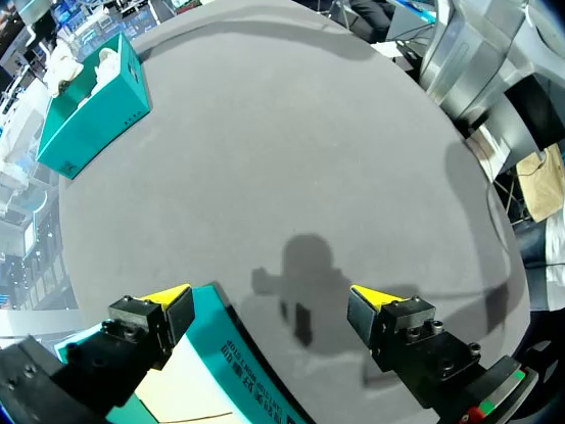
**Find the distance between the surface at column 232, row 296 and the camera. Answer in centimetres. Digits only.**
30.0

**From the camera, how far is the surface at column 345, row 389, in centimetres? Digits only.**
25.3

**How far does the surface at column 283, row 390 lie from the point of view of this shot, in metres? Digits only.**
0.257

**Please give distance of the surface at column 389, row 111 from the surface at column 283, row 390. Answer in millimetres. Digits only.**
553

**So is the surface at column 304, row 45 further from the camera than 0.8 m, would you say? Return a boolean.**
False

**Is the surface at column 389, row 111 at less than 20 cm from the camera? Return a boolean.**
False

